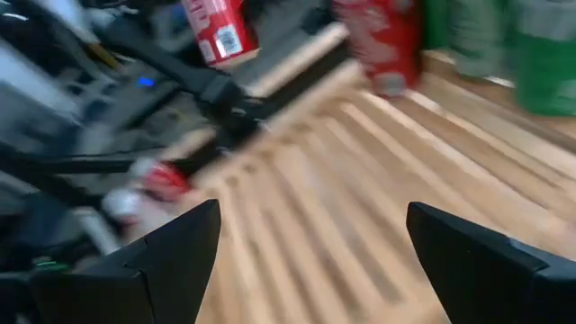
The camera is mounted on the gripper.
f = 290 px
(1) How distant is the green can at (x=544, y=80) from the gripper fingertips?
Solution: 19.1cm
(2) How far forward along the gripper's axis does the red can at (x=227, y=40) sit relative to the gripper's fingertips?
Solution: 23.5cm
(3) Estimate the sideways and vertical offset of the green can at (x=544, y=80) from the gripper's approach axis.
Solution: right 15.6cm, up 3.9cm
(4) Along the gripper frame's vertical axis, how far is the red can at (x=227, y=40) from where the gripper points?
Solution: up 6.9cm
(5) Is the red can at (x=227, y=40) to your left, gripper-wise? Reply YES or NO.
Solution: YES
